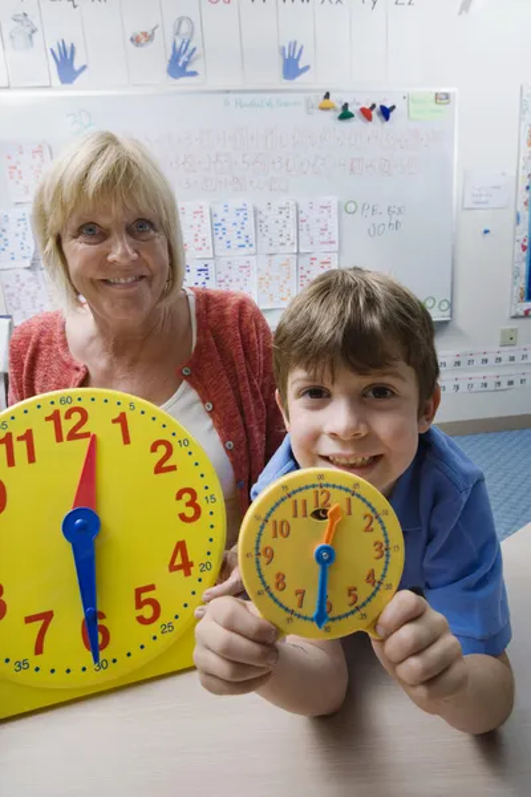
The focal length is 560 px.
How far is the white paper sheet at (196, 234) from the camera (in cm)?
239.6
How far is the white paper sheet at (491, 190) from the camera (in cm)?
265.0
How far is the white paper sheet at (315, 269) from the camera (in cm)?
255.1
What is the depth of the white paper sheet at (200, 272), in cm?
245.7
